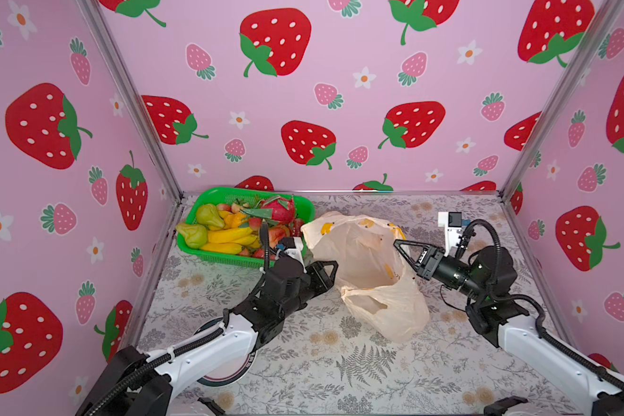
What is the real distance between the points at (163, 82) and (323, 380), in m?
0.898
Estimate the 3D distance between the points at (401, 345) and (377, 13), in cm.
82.7
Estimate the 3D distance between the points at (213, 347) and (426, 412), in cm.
54.6
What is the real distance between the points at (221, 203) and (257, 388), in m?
0.575
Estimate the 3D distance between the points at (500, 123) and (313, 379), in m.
0.921
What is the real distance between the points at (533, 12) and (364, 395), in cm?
100.0
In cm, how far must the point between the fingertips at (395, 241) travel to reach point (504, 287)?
22.7
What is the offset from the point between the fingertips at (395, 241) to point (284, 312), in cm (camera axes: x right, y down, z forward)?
-23.0, 13.1, -8.4
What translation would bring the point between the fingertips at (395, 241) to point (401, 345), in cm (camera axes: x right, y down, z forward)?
4.4, 27.4, 14.4
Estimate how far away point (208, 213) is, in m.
1.046
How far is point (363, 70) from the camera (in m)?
0.944
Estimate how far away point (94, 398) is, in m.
0.440
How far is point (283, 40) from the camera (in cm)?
88.4
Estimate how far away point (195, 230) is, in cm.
98.7
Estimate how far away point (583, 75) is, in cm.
91.5
